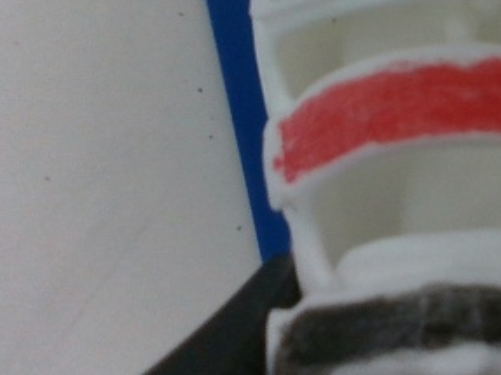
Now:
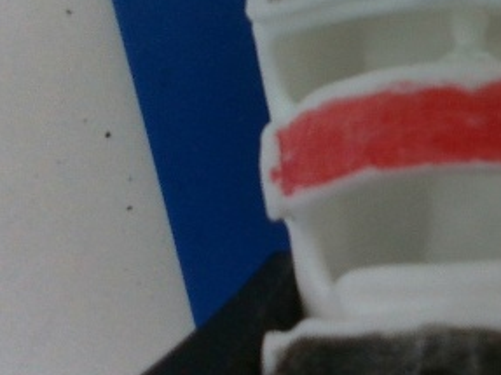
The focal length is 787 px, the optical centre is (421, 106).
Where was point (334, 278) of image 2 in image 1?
moved
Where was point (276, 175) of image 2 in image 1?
moved
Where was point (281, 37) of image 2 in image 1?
moved
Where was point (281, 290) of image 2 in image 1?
on the gripper
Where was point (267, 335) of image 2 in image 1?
on the gripper
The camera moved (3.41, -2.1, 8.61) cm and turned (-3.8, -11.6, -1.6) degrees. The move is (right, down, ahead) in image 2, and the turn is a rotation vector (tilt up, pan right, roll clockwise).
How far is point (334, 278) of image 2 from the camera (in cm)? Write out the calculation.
Match in image 1: it moved, so can't triangulate
Estimated depth ≈ 9.2 cm
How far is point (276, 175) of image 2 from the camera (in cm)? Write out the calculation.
Match in image 1: it moved, so can't triangulate
Estimated depth ≈ 9.4 cm
